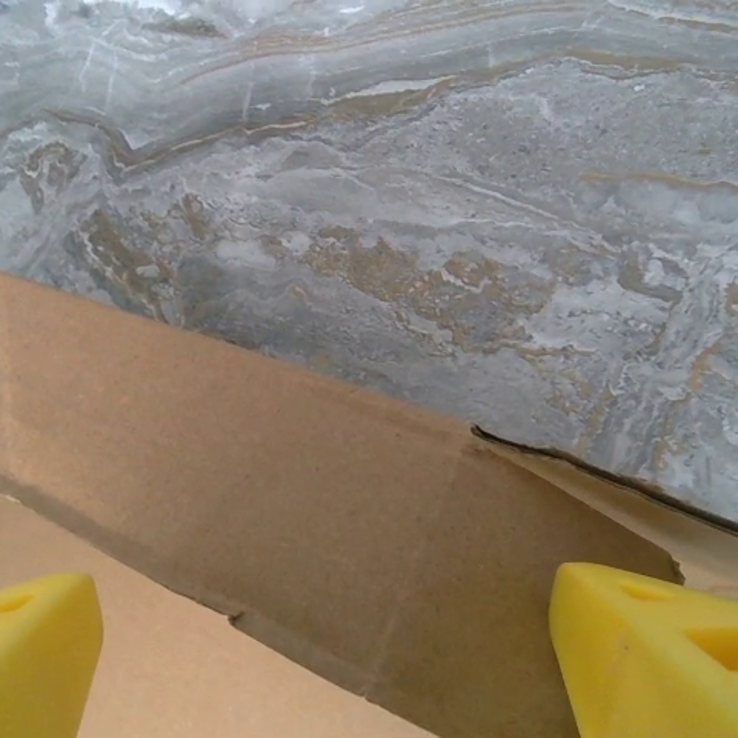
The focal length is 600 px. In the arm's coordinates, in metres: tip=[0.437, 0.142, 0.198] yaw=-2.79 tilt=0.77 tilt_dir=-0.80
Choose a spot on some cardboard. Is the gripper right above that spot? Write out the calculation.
Cardboard: at (386, 545)
Where the gripper would land: (350, 589)
Error right in the image ≈ 0.006 m
Error up in the image ≈ 0.007 m
Image right, in the arm's axes = (cos(yaw), sin(yaw)) = (cos(-2.79), sin(-2.79)) = (-0.939, -0.344)
Image up, in the arm's axes = (-sin(yaw), cos(yaw)) = (0.344, -0.939)
Move = error right × image right + error up × image up = 0.006 × (-0.939, -0.344) + 0.007 × (0.344, -0.939) = (-0.003, -0.009) m
Goal = tip + move = (0.437, 0.142) + (-0.003, -0.009) = (0.434, 0.133) m
Distance to move = √((-0.003)² + (-0.009)²) = 0.009 m
Lined up (within 0.02 m)? 0.009 < 0.02, so yes
